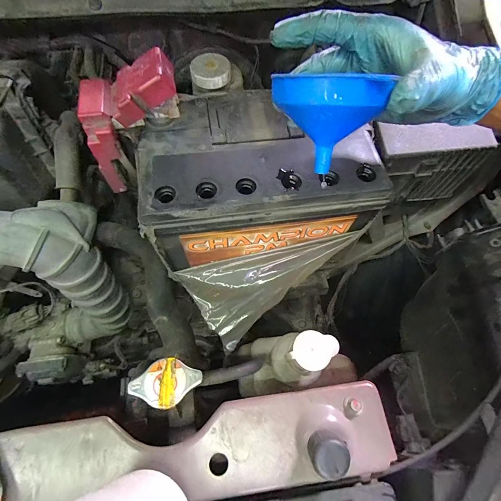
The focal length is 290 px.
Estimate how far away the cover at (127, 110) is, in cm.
30.0
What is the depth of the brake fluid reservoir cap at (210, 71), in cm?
39.5
